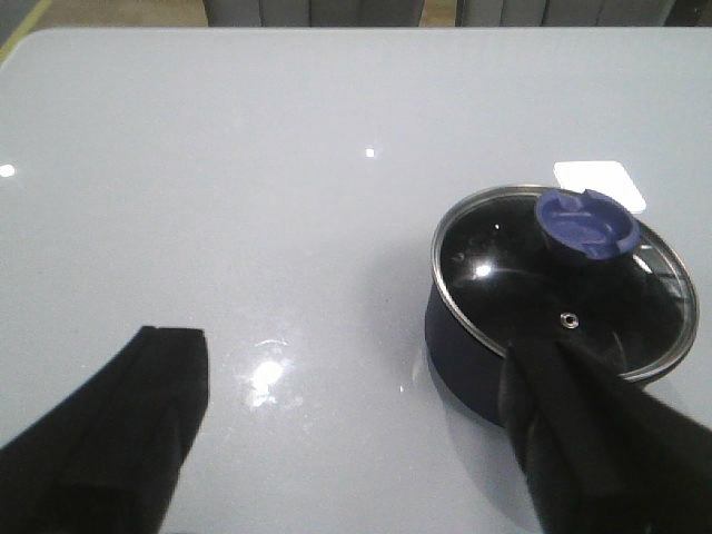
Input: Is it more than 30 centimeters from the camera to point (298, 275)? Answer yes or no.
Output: yes
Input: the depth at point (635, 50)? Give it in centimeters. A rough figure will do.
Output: 79
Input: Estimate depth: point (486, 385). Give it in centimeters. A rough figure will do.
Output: 35
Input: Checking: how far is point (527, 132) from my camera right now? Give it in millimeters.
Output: 633
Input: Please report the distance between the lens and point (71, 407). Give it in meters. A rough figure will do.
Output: 0.08
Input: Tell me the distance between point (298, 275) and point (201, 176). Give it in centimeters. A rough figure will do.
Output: 17
